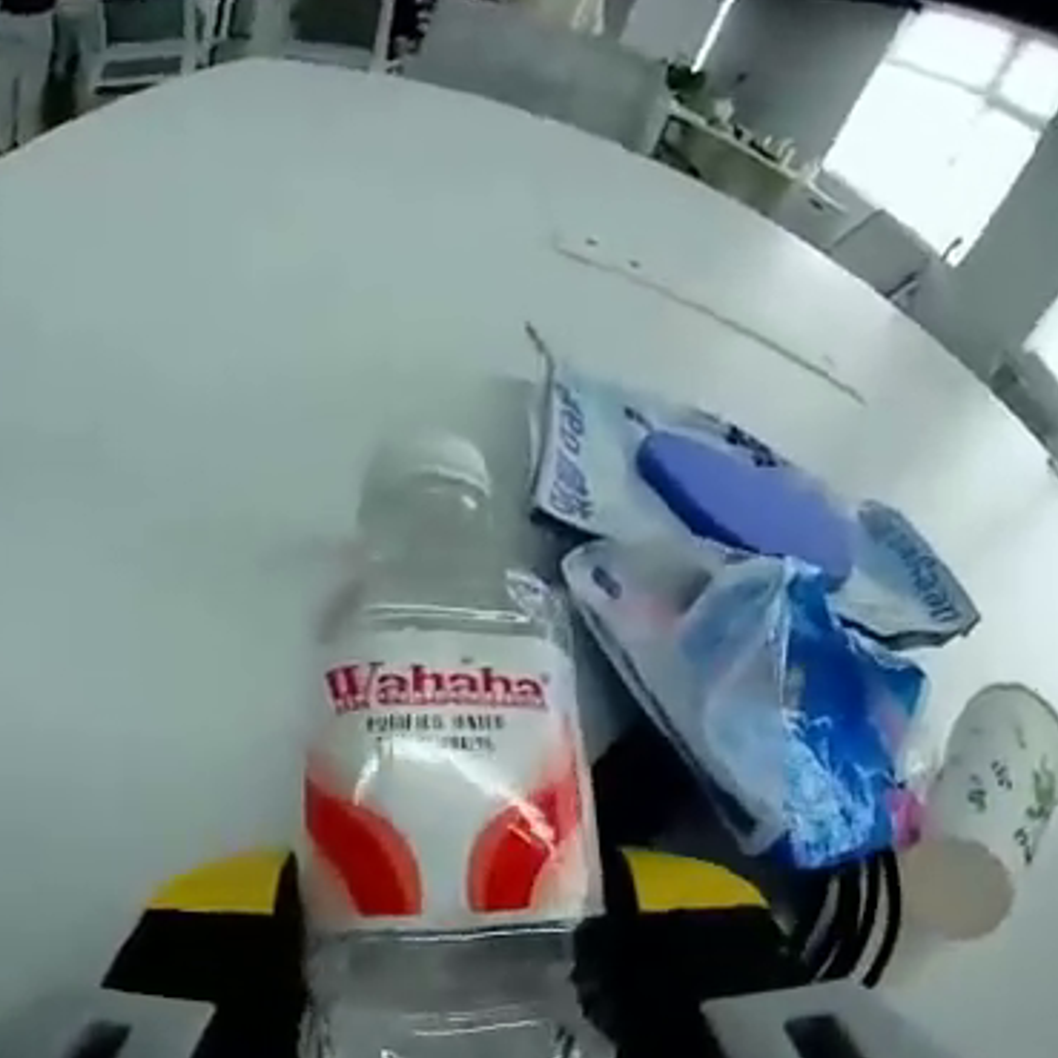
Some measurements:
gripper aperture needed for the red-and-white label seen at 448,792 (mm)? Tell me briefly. The width across the red-and-white label seen at 448,792 works out to 48 mm.
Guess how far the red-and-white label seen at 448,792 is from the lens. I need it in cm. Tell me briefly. The estimated depth of the red-and-white label seen at 448,792 from the camera is 9.0 cm.
